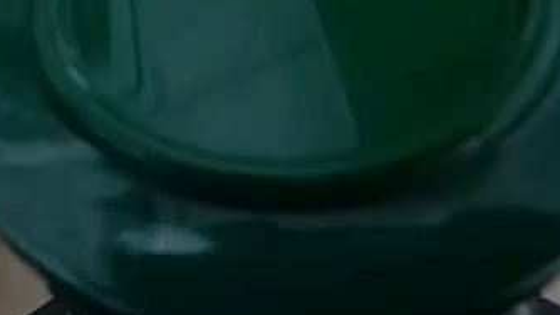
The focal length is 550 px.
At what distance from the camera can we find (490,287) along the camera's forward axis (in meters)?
0.054

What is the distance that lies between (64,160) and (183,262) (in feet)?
0.054

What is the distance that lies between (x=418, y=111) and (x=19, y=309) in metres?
0.326

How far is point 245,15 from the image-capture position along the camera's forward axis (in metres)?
0.062

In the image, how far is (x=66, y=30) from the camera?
0.192 ft

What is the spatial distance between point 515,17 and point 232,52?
0.032 m

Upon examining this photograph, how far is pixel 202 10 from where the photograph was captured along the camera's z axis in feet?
0.204

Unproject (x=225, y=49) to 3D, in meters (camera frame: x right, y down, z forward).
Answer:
(-0.006, -0.012, 0.060)

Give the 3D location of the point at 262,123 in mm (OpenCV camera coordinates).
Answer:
(-2, -4, 57)

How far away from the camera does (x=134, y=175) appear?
0.179ft

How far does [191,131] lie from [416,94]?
24mm

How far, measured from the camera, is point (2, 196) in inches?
2.12

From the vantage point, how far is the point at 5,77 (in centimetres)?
5.7

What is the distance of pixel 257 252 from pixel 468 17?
35 millimetres

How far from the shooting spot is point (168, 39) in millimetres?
60

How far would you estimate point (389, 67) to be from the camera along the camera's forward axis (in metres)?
0.060

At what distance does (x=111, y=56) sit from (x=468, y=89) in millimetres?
39

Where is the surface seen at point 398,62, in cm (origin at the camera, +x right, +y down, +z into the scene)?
(1.3, -1.0, 6.1)
